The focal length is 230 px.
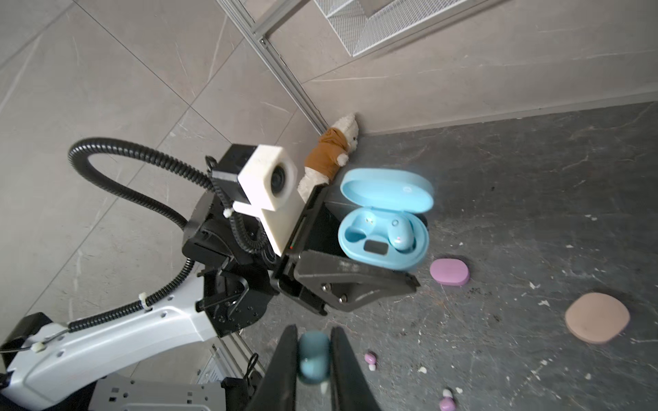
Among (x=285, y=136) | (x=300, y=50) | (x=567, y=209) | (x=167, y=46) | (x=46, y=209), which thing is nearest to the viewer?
(x=567, y=209)

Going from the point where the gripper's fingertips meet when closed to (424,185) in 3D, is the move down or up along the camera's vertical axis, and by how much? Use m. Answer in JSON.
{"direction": "up", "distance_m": 0.062}

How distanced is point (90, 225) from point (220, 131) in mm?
363

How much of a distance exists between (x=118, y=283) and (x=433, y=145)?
0.840m

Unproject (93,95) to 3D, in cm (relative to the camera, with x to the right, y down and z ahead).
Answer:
(-47.6, -22.0, 48.9)

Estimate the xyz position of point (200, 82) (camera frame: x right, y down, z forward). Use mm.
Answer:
(-312, -310, 618)

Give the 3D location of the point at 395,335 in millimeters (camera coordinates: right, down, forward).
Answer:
(145, 221, 422)

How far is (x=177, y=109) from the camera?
59.0 cm

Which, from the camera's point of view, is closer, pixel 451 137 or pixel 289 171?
pixel 289 171

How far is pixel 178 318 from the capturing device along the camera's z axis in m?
0.249

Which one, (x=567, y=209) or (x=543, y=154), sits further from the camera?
(x=543, y=154)

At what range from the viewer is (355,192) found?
158 millimetres

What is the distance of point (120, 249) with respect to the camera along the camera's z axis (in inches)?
21.65

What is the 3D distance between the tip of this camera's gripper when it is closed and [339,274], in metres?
0.063

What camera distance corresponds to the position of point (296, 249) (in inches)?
7.31

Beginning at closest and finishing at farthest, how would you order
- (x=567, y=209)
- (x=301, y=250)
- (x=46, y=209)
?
(x=301, y=250) < (x=567, y=209) < (x=46, y=209)

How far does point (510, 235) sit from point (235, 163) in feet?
1.505

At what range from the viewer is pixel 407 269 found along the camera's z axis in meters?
0.140

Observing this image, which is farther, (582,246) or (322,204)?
(582,246)

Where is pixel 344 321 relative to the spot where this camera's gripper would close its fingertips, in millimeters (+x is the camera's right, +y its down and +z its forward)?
(58, 180, 400)

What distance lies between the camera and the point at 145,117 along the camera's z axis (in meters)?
0.551

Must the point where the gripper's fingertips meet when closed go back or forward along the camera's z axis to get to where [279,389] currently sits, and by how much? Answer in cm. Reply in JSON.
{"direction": "back", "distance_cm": 3.0}

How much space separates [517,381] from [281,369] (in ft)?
1.318

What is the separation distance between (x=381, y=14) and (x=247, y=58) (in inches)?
16.22

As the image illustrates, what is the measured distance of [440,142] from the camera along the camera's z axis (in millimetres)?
578

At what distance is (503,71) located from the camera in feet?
1.506

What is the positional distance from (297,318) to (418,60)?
64.0 centimetres
